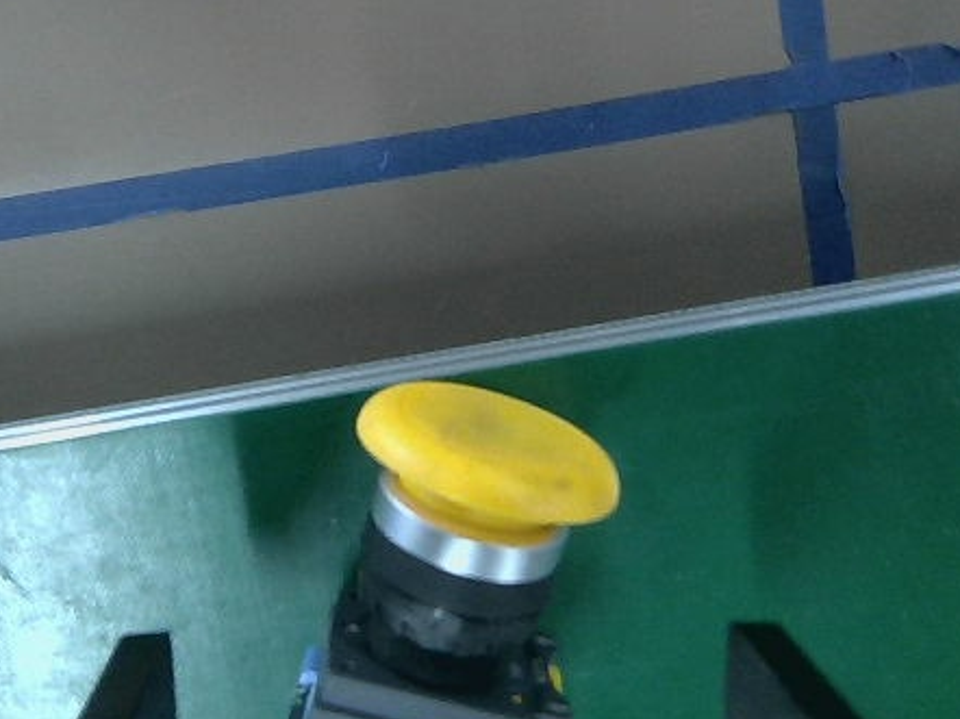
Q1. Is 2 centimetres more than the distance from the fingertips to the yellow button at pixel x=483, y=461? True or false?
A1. False.

